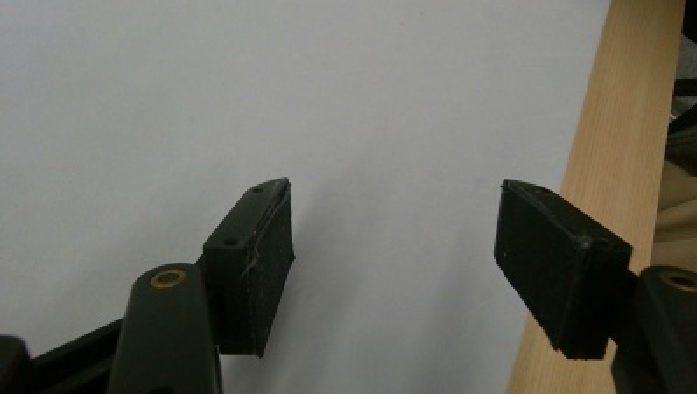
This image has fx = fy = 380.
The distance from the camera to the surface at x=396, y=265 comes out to 6 inches.
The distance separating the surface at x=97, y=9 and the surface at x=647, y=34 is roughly 13 inches.
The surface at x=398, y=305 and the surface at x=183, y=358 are 4 inches apart.
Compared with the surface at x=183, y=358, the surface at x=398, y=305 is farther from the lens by 4 inches.
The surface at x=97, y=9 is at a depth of 6 inches.
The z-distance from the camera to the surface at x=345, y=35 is 7 inches.
